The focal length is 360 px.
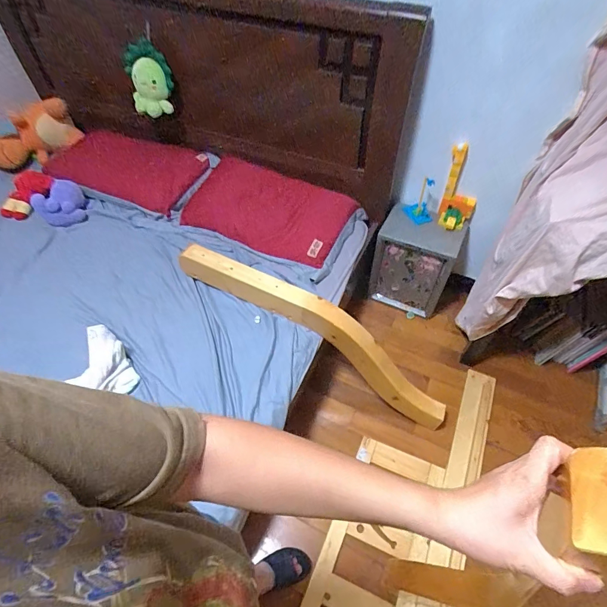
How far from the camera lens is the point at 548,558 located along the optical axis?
0.777 feet

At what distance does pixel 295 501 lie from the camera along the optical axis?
0.983 ft

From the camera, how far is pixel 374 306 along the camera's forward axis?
1.634 metres

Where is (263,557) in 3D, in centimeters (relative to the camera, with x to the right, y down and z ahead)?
(-11.9, 77.1, 105.7)

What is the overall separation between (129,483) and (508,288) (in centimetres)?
110.7

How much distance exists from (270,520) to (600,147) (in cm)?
144.3

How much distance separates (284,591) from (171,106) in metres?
1.678

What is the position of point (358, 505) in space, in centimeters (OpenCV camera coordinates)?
(4.7, 17.0, 29.3)

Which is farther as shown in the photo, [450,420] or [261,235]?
[261,235]

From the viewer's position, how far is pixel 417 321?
1.589 metres

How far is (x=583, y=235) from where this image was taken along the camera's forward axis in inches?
35.50

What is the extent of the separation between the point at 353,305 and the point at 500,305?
628mm

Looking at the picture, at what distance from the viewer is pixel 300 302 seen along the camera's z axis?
3.832 feet

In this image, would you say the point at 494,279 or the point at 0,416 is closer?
the point at 0,416

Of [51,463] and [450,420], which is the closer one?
[51,463]

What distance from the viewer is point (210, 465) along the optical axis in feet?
0.971

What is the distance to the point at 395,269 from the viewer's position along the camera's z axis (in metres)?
1.512

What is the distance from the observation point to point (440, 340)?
1.532 m

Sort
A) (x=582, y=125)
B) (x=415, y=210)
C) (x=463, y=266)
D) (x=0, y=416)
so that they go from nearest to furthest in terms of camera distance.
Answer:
(x=0, y=416) < (x=582, y=125) < (x=415, y=210) < (x=463, y=266)

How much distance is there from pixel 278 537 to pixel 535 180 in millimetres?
1399

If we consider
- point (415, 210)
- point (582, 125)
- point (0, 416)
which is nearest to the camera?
point (0, 416)

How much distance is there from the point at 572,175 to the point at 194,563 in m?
1.257

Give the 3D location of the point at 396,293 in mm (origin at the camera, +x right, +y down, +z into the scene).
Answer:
(415, -43, 1580)
